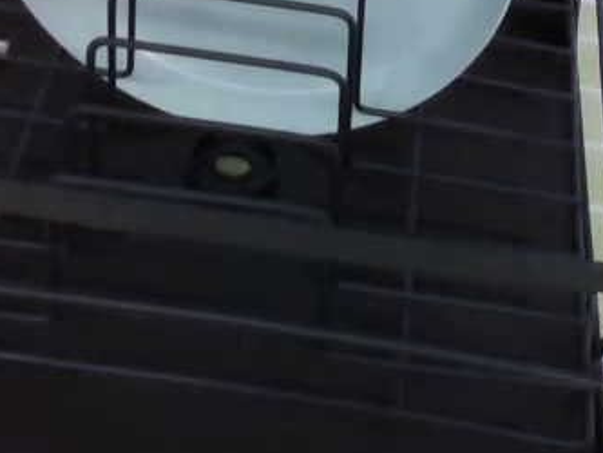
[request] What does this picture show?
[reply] It shows a white plate at a dark wire rack, seen from close up.
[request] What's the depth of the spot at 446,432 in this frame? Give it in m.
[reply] 0.379 m.
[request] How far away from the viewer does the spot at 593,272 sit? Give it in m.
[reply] 0.281 m.
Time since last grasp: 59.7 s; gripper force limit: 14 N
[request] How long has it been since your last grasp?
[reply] It has been 59.7 s since my last grasp.
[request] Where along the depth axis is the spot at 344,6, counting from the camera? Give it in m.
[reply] 0.438 m.
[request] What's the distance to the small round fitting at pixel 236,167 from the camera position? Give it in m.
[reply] 0.447 m.
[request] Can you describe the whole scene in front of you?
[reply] A dark wire rack fills most of the view, with thin bars running across it and upright loops near the top. A white plate sits at the top, partly cut off by the edge of the photo. Below the plate there is a small round fitting with a pale centre, and a light surface shows along the right edge.
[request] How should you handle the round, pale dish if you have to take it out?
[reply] Grip its rim gently and lift slowly.
